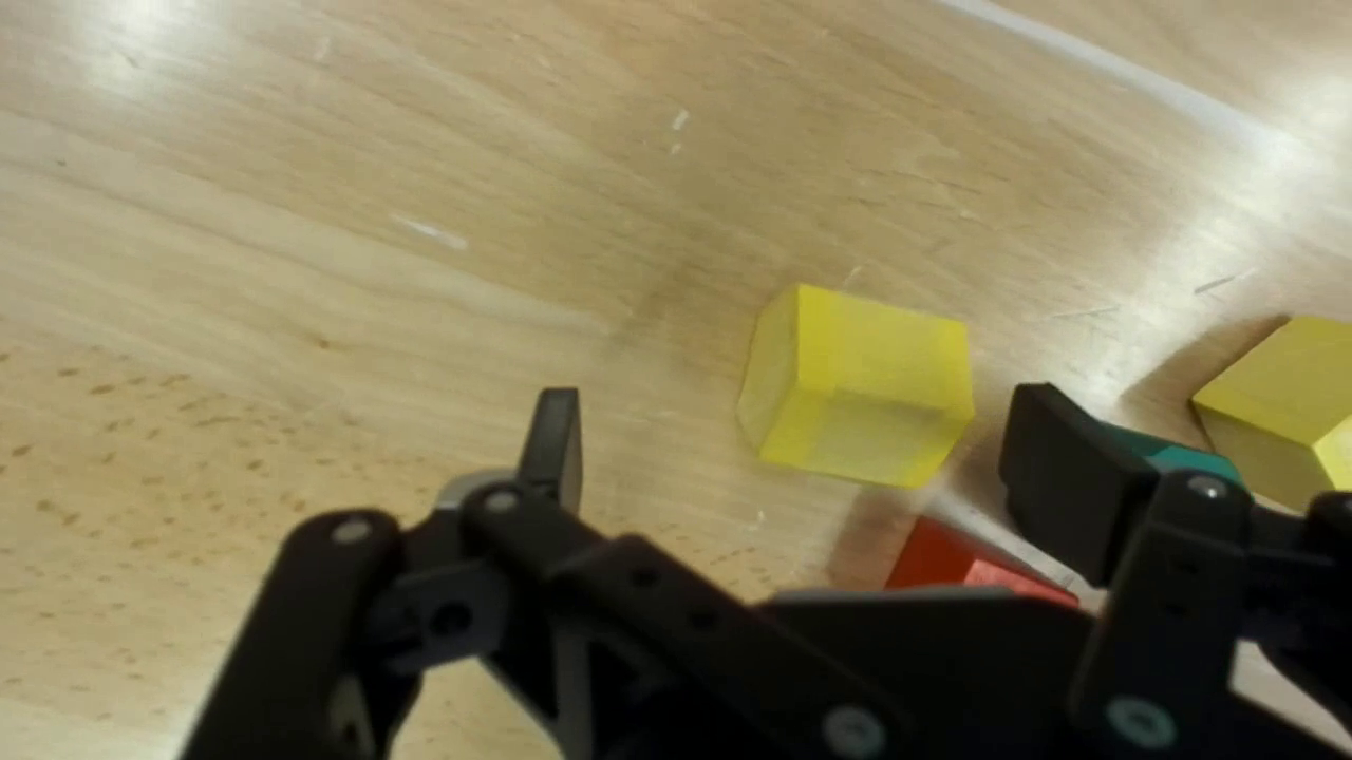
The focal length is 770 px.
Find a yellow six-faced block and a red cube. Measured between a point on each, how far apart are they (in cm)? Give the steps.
Yellow six-faced block: pixel (857, 410), depth ≈ 16.0 cm
Red cube: pixel (945, 557), depth ≈ 19.0 cm
Gap in the image plane ≈ 4.7 cm
Depth gap = 19.0 - 16.0 = 3.0 cm
Total distance = √(gap in the image plane² + depth gap²) = √(4.7² + 3.0²) = 5.6 cm
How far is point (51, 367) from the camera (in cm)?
17.1
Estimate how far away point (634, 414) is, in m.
0.192
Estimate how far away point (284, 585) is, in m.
0.094
